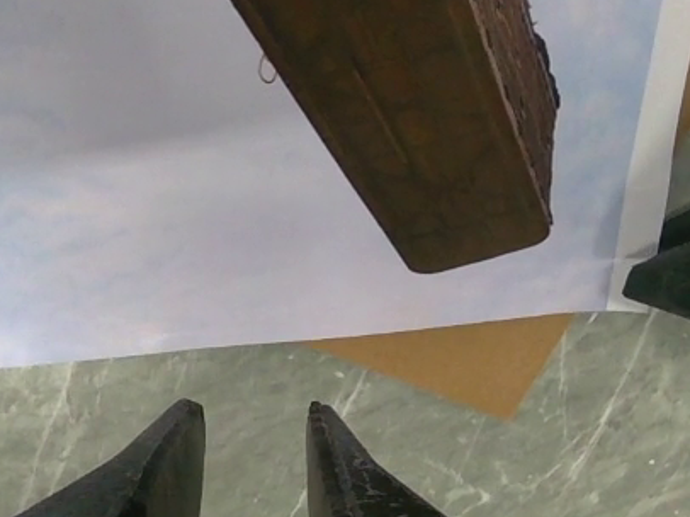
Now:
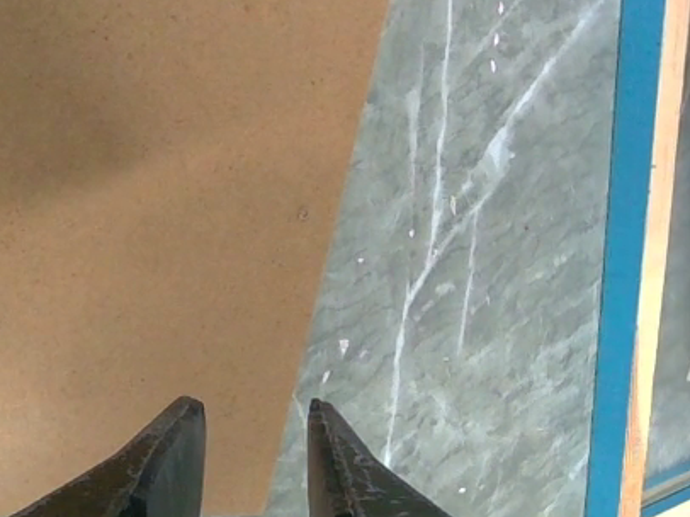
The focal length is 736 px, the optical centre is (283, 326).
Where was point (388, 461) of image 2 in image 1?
[608, 413]
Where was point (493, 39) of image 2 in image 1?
out of view
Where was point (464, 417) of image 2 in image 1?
[679, 395]
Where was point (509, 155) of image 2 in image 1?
out of view
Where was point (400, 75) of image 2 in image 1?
out of view
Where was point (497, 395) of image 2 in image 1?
out of view
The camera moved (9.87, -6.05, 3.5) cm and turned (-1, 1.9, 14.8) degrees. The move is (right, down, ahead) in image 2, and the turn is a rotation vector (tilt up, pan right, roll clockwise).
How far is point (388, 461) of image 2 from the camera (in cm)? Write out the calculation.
Same point in image 1: (608, 413)
Lens distortion: small
Corrected for the turn = (608, 413) rotated by (1, -1.9, -14.8) degrees = (589, 318)
Disparity in x = 589 - 388 = 201 px
Pixels from centre = 589 - 283 = 306 px
Depth = (focal length × move right - pixels from centre × move ahead) / disparity = (736 × 9.87 - 306 × 3.5) / 201 = (7264.32 - 1071) / 201 = 6193.32 / 201 = 30.8 cm
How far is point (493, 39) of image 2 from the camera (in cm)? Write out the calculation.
Same point in image 1: out of view, so can't triangulate
Estimated depth ≈ 26.4 cm
